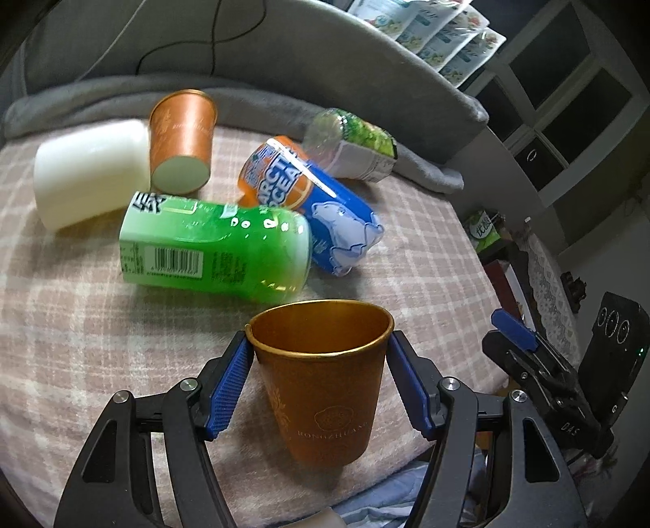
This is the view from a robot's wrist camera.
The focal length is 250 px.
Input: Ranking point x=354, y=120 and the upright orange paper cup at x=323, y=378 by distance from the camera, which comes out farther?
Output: Looks like point x=354, y=120.
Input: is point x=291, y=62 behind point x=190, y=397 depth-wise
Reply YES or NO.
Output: YES
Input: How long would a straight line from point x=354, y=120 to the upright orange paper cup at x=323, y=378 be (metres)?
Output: About 0.254m.
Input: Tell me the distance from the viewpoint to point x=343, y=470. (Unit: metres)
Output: It's roughly 0.139m from the lens.
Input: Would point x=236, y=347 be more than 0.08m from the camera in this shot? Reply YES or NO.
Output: YES
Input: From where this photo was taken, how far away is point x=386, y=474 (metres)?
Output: That's 0.150m.
